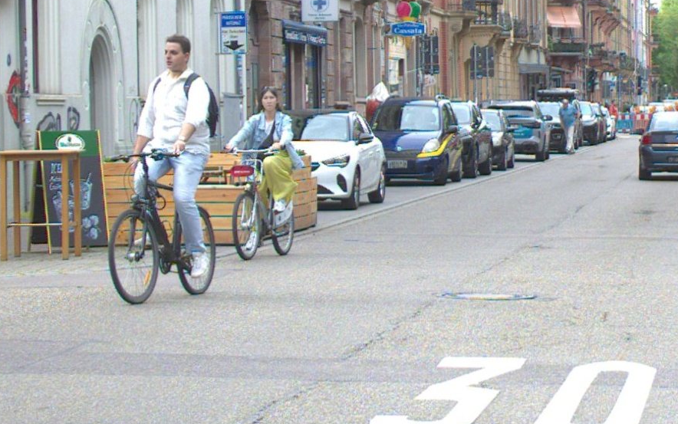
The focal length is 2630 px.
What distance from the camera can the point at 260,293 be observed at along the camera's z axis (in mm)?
21009

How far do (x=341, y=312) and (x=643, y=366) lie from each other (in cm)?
395

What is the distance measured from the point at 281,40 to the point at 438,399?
38.6 m

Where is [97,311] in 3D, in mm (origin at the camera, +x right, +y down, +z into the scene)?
(-1748, 715, 19133)

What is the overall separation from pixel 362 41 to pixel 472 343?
148ft

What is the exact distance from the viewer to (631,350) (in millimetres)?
16872

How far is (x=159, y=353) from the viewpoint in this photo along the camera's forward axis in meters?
16.4

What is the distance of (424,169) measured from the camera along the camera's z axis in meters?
48.9

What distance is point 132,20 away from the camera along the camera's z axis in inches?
1555

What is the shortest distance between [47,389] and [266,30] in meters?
32.0

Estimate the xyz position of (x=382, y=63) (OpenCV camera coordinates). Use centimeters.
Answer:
(110, -375, 6670)

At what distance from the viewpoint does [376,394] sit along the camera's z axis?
14194 millimetres

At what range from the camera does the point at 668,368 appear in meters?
15.8

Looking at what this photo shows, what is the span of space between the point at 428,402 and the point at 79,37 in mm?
23447

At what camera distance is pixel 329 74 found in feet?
188

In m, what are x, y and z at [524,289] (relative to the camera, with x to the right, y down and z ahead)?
(1.54, 0.64, 21.87)

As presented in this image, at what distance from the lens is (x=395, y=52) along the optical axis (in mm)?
68068

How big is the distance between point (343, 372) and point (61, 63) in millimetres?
21636
